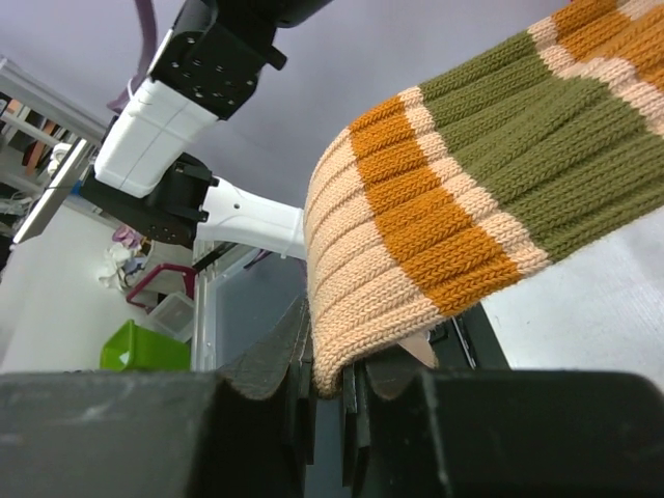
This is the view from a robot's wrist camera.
**Question:** Determine whether the spot at pixel (x=427, y=431) is located at a distance greater than 70 millimetres from the camera.
**Answer:** no

**Question:** Range to the spot at pixel (x=221, y=211)?
**Answer:** The camera is 468 millimetres from the spot at pixel (x=221, y=211).

**Question:** Measure the straight-line distance from the spot at pixel (x=155, y=147) to the spot at pixel (x=482, y=139).
**Answer:** About 316 millimetres, straight-line.

**Question:** Checking: how far is the spot at pixel (x=264, y=308) from my camera right now?
**Answer:** 825 millimetres.

**Question:** I want the one farther from the camera, the spot at pixel (x=453, y=133) or the spot at pixel (x=155, y=147).
**Answer:** The spot at pixel (x=155, y=147) sits farther back.

**Question:** Can you tell how far the spot at pixel (x=482, y=139) is from the camera?
**Answer:** The camera is 94 millimetres from the spot at pixel (x=482, y=139).

